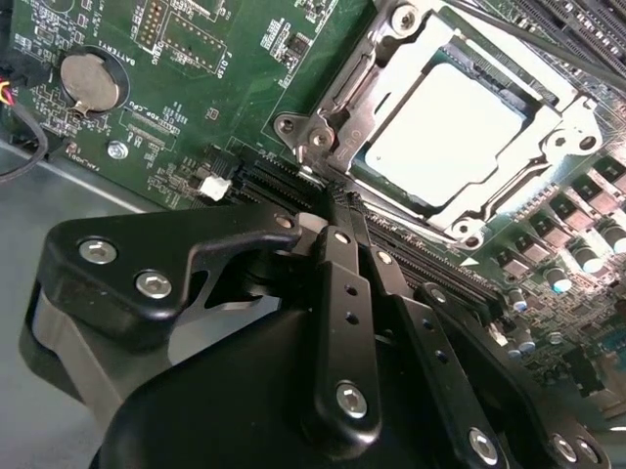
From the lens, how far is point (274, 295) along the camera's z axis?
0.364ft

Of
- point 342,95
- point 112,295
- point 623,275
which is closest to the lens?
point 112,295

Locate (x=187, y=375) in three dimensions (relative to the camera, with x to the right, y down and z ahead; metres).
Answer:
(-0.020, 0.023, 0.062)

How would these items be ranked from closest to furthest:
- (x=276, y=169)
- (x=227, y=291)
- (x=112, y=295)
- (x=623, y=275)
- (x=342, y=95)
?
1. (x=112, y=295)
2. (x=227, y=291)
3. (x=342, y=95)
4. (x=276, y=169)
5. (x=623, y=275)

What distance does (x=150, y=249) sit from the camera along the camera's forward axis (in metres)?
0.077

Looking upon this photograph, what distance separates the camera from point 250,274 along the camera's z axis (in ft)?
0.352

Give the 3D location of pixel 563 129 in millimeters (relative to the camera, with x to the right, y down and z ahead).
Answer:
(87, -36, 132)

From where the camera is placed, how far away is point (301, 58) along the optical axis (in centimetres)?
13.0

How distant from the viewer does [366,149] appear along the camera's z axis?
0.466 ft

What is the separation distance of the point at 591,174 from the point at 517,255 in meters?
0.043

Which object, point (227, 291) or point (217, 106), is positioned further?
point (217, 106)

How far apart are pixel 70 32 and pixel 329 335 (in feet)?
0.440

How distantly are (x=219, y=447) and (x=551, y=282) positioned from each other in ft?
0.549

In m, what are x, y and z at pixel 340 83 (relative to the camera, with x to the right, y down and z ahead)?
(0.010, -0.050, 0.129)

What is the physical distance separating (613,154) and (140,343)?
166 mm

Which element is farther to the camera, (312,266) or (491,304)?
(491,304)

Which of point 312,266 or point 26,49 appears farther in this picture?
point 26,49

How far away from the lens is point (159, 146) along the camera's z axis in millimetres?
153

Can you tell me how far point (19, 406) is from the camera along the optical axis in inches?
9.73

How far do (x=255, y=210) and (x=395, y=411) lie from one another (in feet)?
0.206

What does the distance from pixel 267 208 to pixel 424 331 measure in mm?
55

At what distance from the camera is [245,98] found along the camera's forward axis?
13.9 cm

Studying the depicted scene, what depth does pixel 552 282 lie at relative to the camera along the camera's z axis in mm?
170
